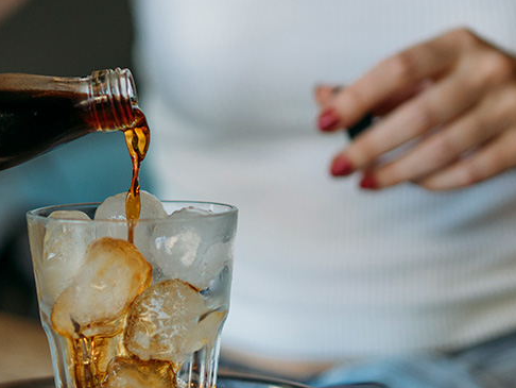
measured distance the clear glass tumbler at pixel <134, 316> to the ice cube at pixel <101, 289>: 0.017 meters.
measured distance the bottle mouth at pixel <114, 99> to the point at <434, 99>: 0.255 meters.
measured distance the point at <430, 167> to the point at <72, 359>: 0.311 meters.
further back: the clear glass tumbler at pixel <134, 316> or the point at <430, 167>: The point at <430, 167>.
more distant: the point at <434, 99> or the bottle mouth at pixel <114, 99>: The point at <434, 99>.
